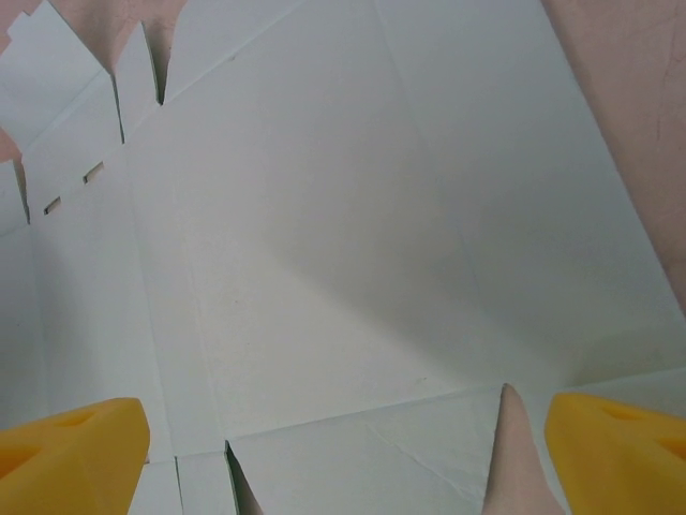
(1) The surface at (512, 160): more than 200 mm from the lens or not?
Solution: No.
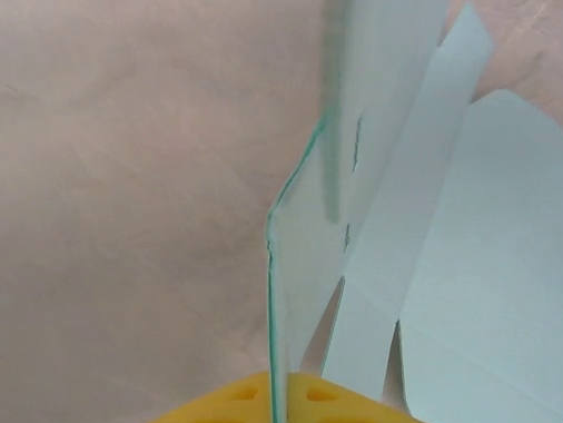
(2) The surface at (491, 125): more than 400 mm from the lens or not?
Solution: No.
